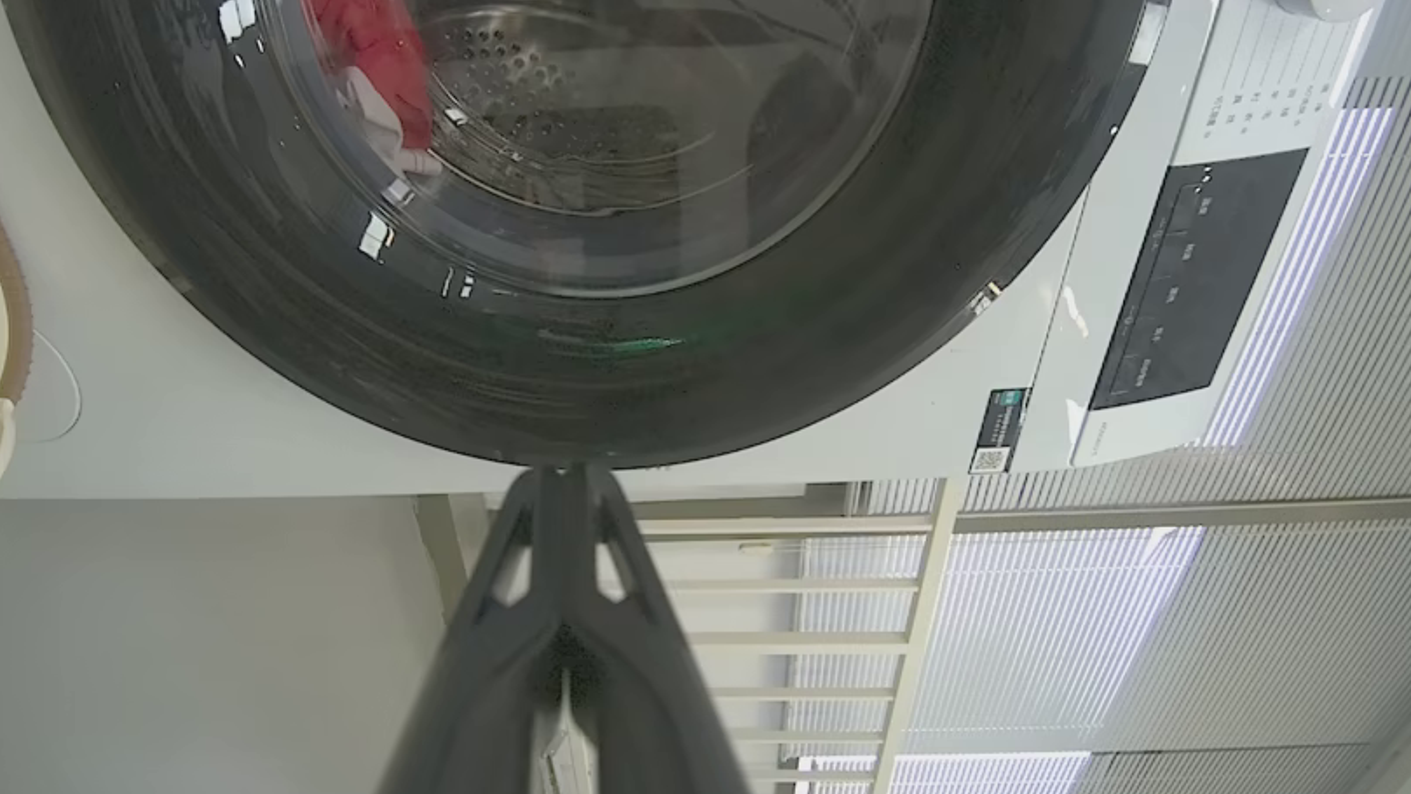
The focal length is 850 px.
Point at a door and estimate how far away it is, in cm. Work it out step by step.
Position in the image: (135, 166)
Edge pixels: (44, 99), (1125, 99)
Span in pixels = 1125 - 44 = 1081 px
Actual span ≈ 44.6 cm
Distance from the camera = focal length × actual span / span in pixels = 850 × 44.6 / 1081 = 35.1 cm
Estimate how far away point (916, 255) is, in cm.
38.7
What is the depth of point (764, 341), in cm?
41.4
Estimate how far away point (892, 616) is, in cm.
153.1
